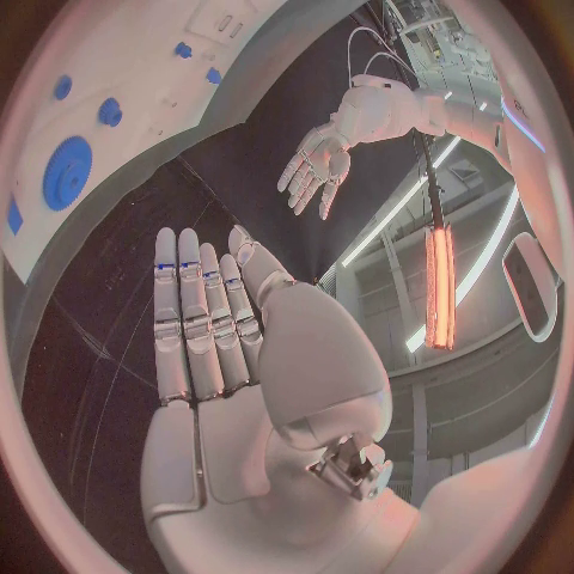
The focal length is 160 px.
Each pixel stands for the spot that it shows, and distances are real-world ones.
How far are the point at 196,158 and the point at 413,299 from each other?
310.1cm

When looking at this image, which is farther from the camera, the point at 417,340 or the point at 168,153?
the point at 417,340

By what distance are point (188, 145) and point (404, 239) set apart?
10.699ft

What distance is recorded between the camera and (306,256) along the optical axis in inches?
42.51

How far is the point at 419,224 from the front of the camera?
227.9 centimetres

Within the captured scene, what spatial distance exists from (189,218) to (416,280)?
3.05m

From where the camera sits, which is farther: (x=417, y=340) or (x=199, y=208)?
(x=417, y=340)

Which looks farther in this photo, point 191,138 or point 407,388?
point 407,388

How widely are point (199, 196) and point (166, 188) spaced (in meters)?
0.18

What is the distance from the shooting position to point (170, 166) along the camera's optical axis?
0.64 m

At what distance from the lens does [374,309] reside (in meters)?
2.53

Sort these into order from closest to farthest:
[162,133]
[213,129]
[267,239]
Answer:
[162,133]
[213,129]
[267,239]

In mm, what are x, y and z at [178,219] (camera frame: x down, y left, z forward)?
(-266, 499, 666)

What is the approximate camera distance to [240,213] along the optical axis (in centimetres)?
87.5

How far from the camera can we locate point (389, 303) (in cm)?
235.7

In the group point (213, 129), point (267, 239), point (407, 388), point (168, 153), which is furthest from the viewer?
point (407, 388)

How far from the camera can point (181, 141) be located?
0.24 meters

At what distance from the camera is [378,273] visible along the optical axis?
2.55 m

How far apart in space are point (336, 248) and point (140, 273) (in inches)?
45.43

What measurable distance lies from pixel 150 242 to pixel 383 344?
297.6 centimetres

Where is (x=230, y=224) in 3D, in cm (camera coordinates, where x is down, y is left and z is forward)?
(-29.8, 29.9, 89.3)

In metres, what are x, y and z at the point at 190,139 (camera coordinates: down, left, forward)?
(-0.263, 0.201, 0.266)

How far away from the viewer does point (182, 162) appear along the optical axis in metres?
0.69
